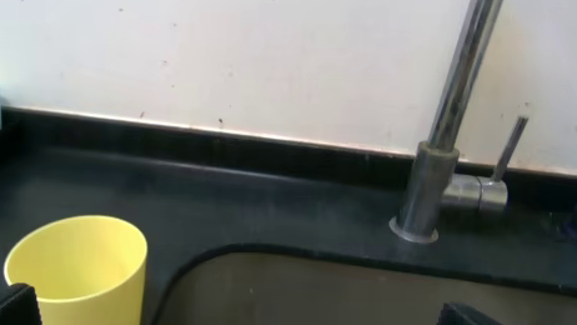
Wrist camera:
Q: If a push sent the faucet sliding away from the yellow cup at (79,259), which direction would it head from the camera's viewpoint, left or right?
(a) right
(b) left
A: a
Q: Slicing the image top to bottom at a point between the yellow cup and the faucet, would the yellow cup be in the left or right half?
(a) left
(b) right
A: a
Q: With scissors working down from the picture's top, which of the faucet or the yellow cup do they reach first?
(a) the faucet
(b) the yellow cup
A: a
